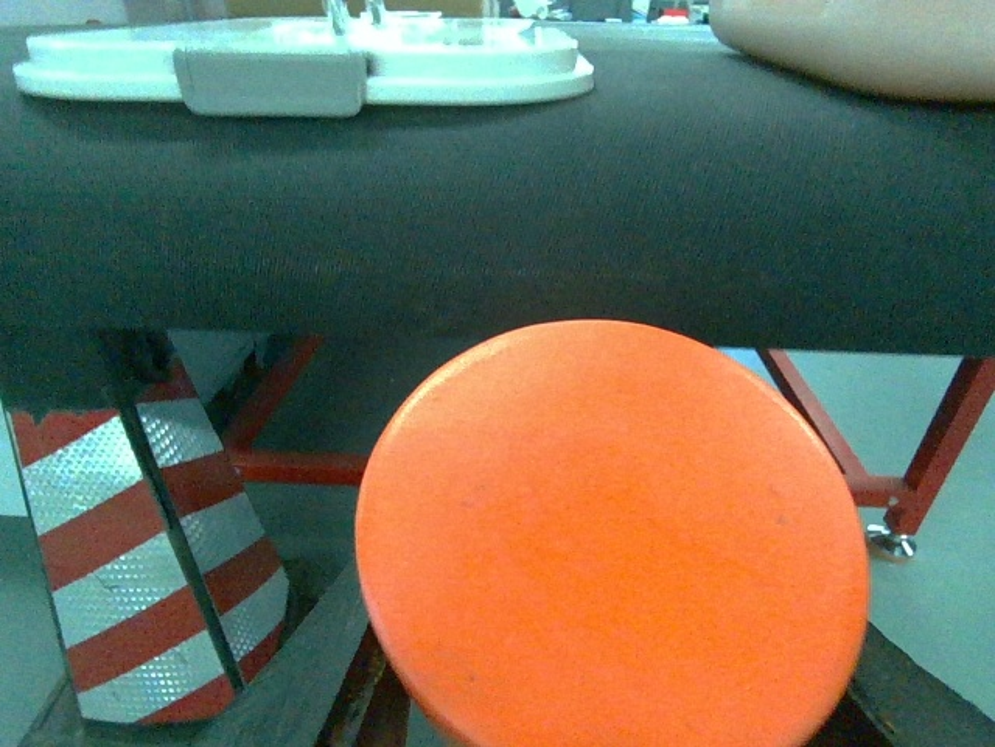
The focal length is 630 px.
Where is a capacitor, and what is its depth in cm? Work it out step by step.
Location: (614, 537)
Edges: (355, 533), (862, 533)
Span in pixels = 862 - 355 = 507 px
Real span ~ 5.2 cm
Distance from the camera = focal length * real span / span in pixels = 630 * 5.2 / 507 = 6.5 cm
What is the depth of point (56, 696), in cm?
76.7
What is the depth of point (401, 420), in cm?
6.7
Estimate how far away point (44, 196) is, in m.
0.194
